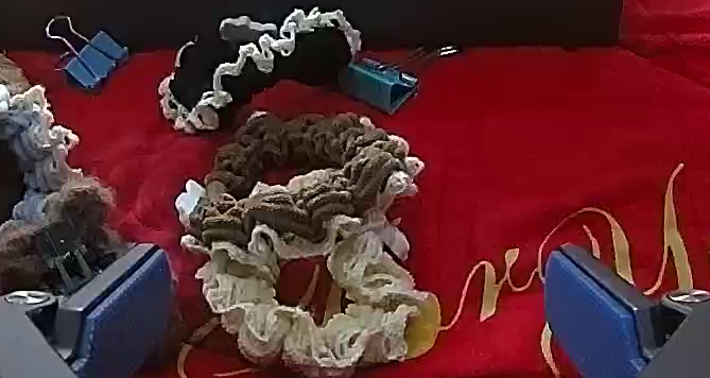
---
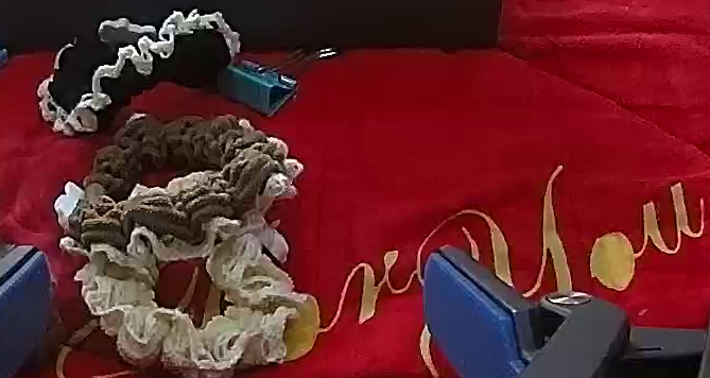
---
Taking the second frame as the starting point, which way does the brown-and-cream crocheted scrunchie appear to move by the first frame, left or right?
right
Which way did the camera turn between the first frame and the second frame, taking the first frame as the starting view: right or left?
right
